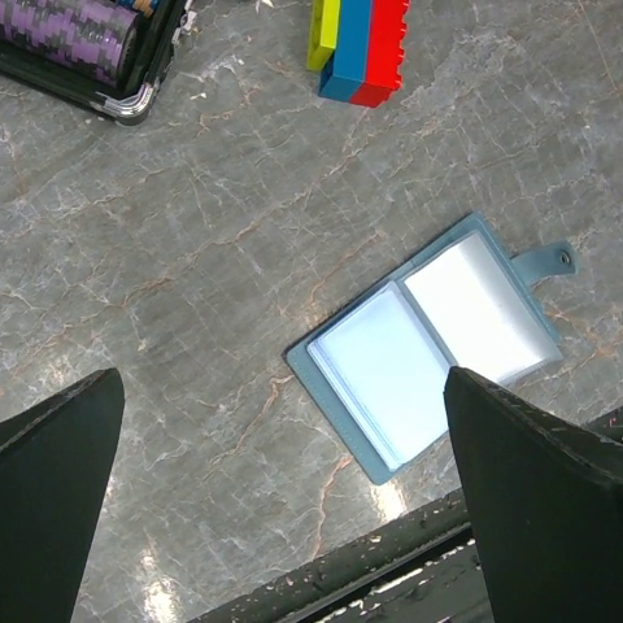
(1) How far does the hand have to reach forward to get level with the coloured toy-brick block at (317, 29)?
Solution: Around 25 centimetres forward.
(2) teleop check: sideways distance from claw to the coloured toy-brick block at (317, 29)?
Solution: 2 centimetres to the right, approximately.
